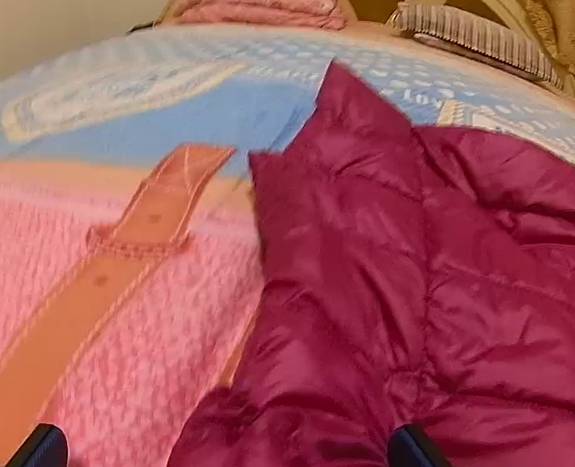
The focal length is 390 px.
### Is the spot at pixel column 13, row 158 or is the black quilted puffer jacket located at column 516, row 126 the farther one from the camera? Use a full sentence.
No black quilted puffer jacket in view, so I can't say.

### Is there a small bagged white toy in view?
No

### Determine whether the spot at pixel column 438, row 315 is positioned at a distance of less than 70mm from the camera.
No

### Is the spot at pixel column 385, row 255 or is the spot at pixel column 463, row 46 the farther one from the camera? Use a full sentence.
Of the pair the spot at pixel column 385, row 255 and the spot at pixel column 463, row 46, the one farther out is the spot at pixel column 463, row 46.

